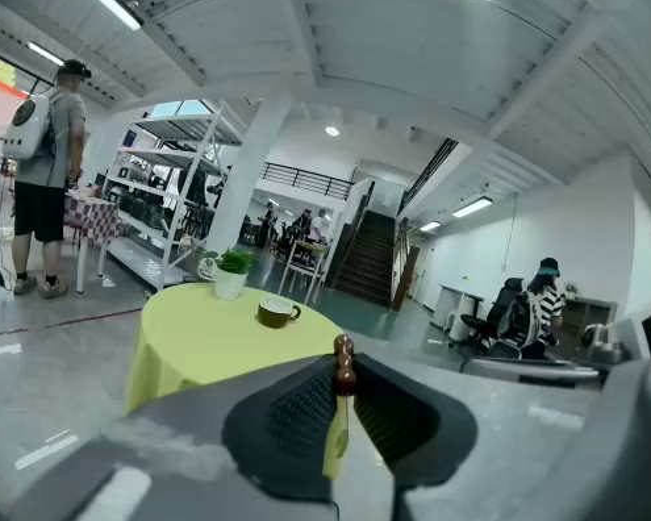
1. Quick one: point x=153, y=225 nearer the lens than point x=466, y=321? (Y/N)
Y
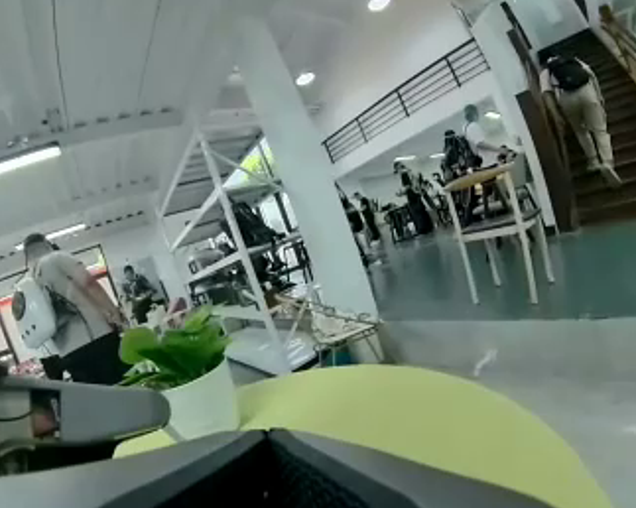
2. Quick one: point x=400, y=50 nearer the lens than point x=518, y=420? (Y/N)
N
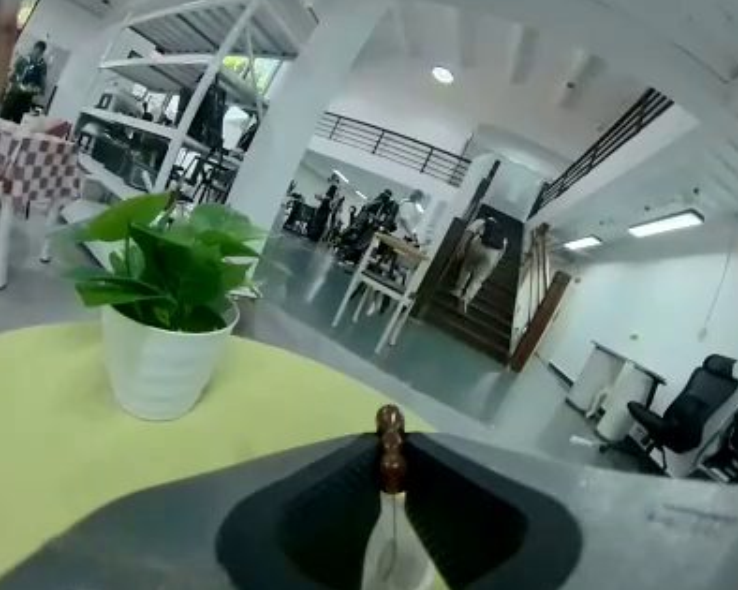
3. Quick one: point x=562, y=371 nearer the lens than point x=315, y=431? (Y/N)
N
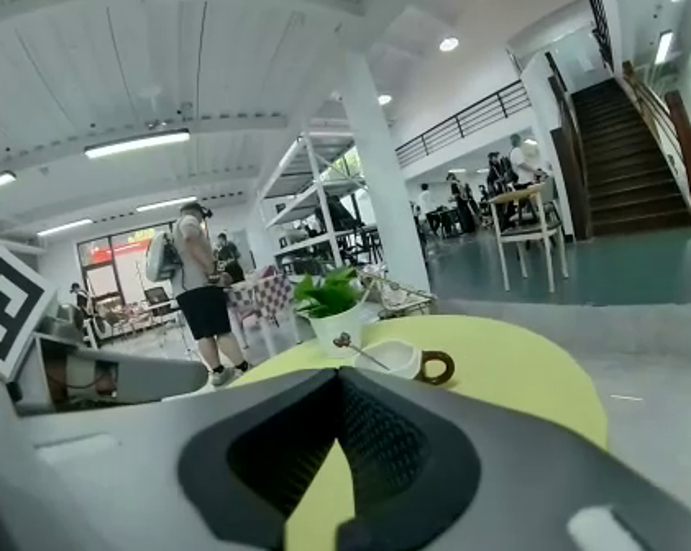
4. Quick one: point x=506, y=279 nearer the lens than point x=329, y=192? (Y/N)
Y
